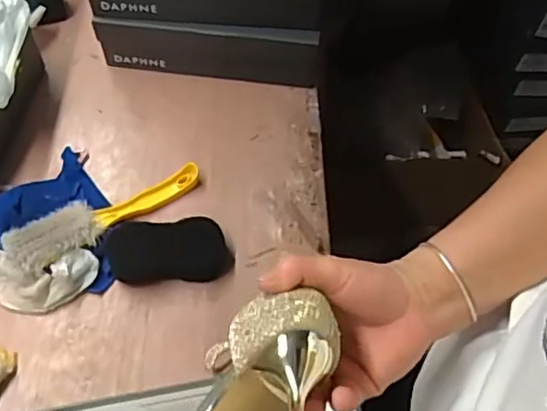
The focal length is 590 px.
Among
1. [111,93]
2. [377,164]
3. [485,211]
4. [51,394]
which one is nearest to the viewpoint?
[485,211]

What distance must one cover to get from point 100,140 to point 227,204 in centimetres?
19.1

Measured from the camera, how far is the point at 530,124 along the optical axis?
1.120 metres

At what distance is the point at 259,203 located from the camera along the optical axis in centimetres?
70.3

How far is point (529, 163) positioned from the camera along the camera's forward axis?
425 millimetres

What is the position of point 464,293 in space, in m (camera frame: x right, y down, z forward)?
(0.124, 0.054, 0.414)

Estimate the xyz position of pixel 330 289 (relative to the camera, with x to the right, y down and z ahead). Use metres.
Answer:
(0.035, 0.050, 0.395)

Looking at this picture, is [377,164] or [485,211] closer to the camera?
[485,211]

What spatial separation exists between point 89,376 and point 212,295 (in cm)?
14.8

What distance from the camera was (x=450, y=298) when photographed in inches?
16.24

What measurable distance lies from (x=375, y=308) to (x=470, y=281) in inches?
2.70

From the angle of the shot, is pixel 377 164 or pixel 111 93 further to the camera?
pixel 377 164

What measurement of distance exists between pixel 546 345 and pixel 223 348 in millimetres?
175

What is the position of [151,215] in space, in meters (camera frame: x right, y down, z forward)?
(-0.146, 0.008, 0.702)

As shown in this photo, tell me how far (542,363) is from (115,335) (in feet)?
1.461

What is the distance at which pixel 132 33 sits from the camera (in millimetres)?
736

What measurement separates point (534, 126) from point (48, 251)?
90.3 centimetres

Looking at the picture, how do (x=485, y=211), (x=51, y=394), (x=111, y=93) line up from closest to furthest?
1. (x=485, y=211)
2. (x=51, y=394)
3. (x=111, y=93)

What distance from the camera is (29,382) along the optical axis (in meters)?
0.622

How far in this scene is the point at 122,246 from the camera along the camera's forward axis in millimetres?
649

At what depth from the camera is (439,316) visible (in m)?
0.413

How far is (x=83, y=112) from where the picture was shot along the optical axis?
756mm
